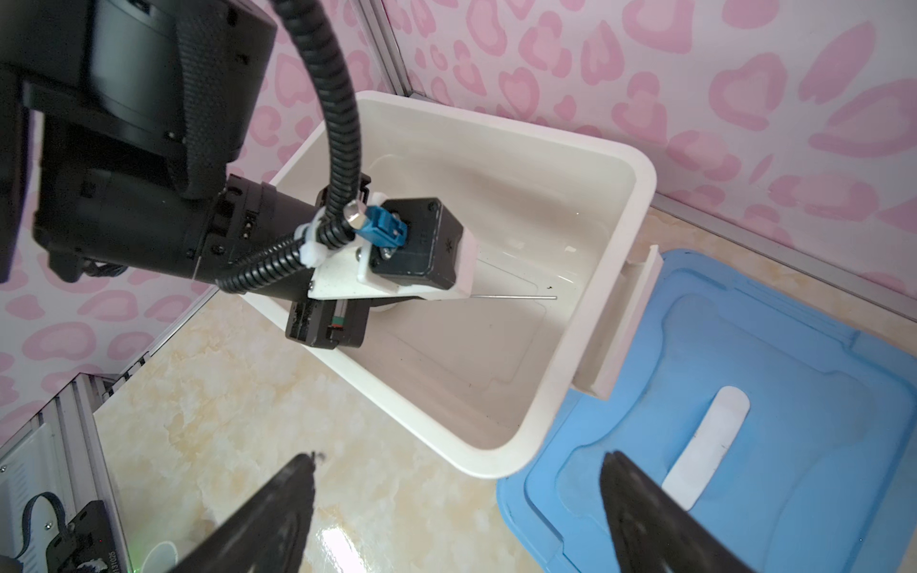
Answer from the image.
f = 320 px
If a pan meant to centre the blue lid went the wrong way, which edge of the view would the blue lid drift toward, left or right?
right
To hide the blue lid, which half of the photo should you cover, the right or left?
right
